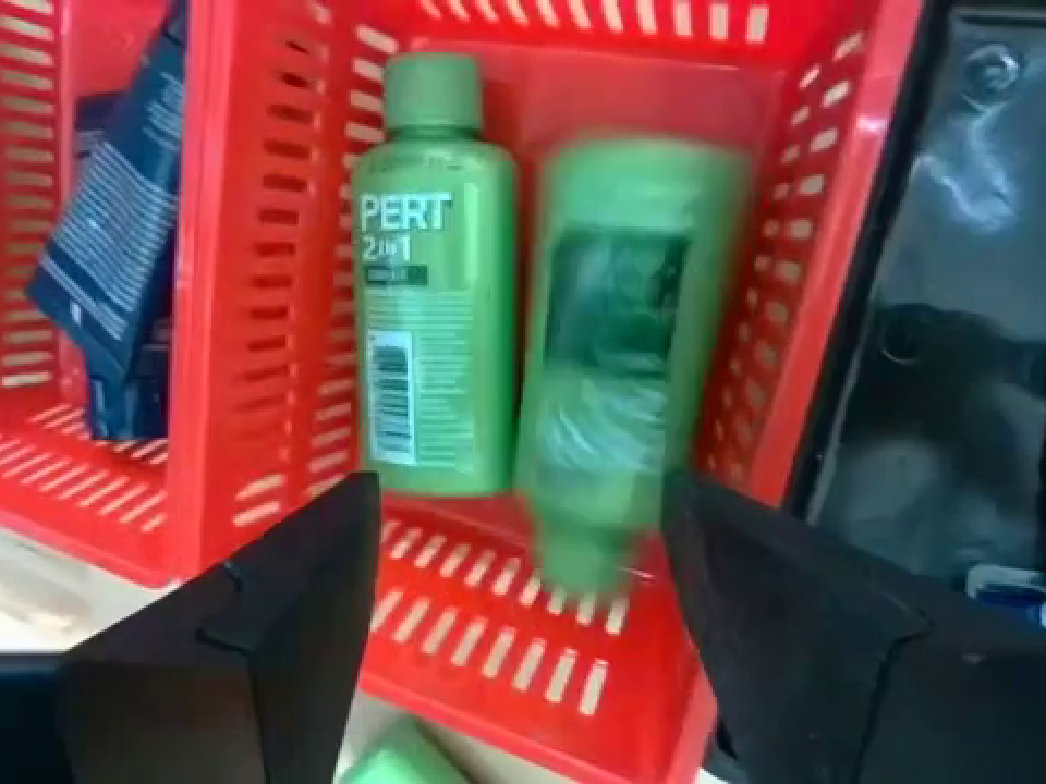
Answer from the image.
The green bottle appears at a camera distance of 14.1 centimeters.
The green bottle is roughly 3.5 centimeters across.
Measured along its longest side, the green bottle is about 10.4 centimeters.
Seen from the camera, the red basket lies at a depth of 10.7 centimeters.
